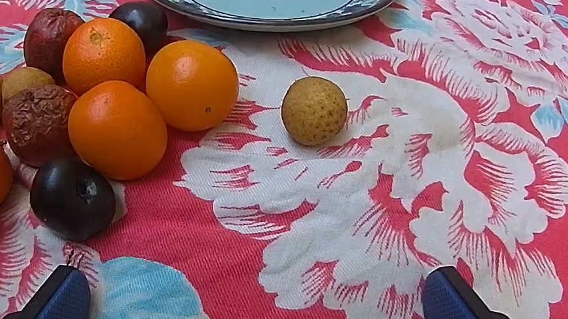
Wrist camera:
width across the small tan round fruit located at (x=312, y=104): 23 mm
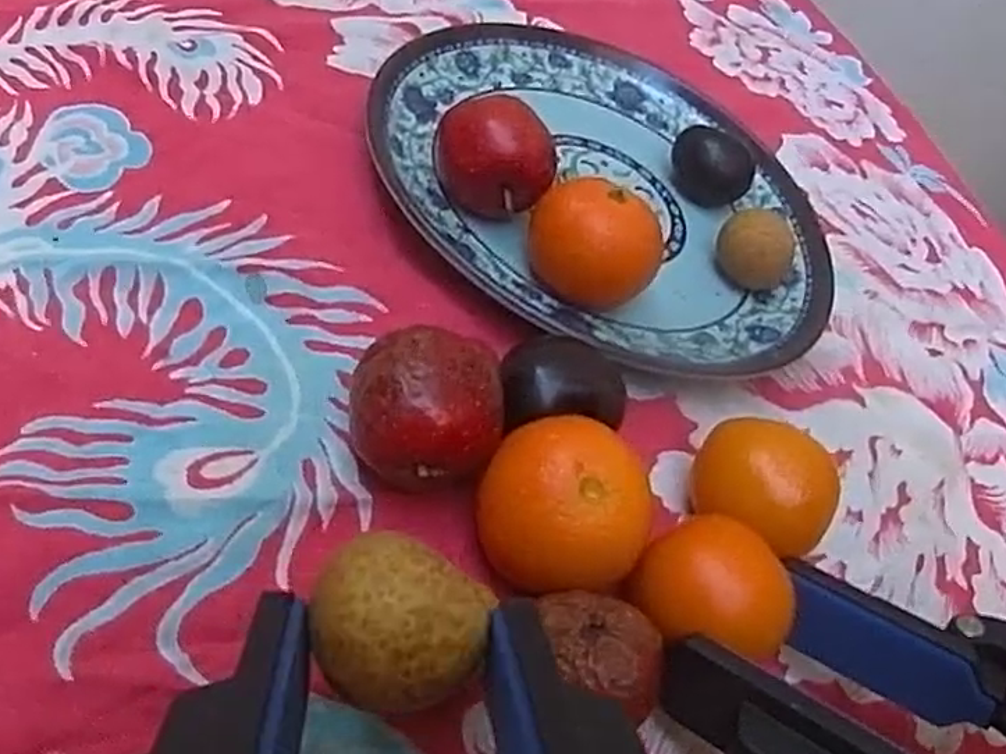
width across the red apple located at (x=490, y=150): 30 mm
